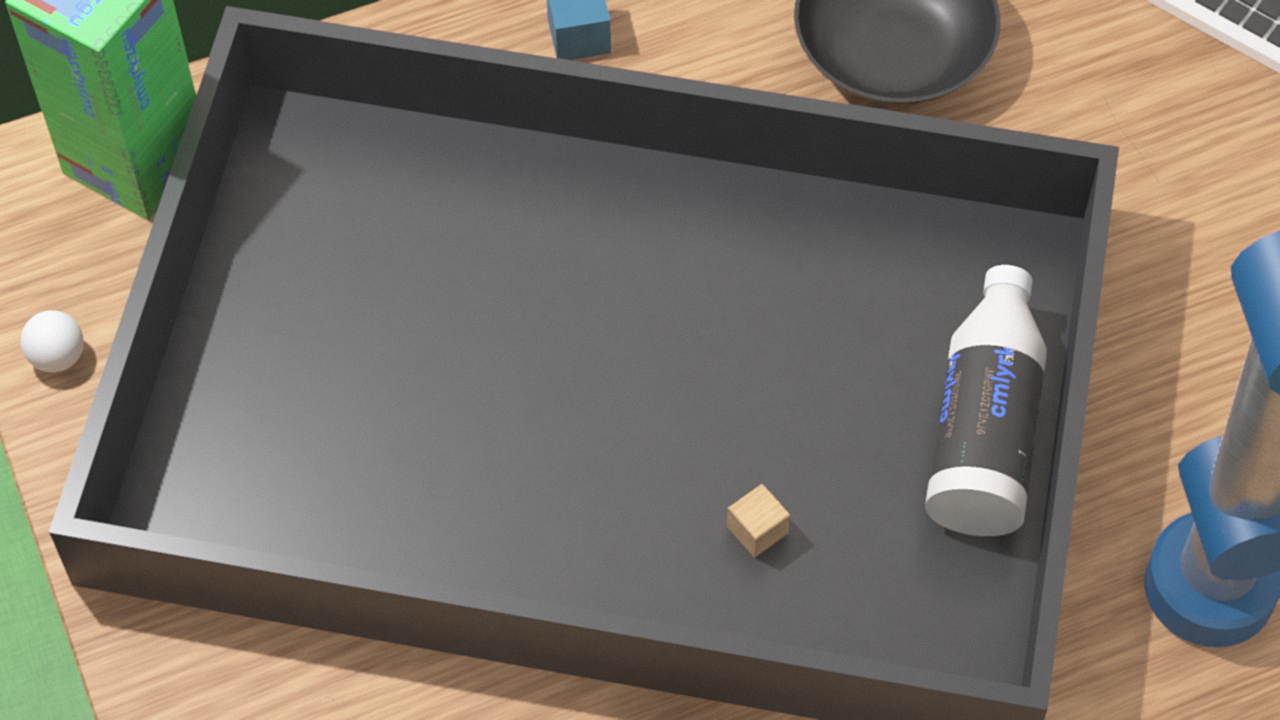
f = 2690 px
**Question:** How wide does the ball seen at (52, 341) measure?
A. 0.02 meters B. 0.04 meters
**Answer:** B. 0.04 meters

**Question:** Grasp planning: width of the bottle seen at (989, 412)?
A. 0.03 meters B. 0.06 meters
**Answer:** B. 0.06 meters

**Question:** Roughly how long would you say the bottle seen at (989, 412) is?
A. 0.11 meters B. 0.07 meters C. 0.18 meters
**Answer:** C. 0.18 meters

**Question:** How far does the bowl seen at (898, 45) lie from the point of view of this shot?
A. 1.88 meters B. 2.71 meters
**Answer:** A. 1.88 meters

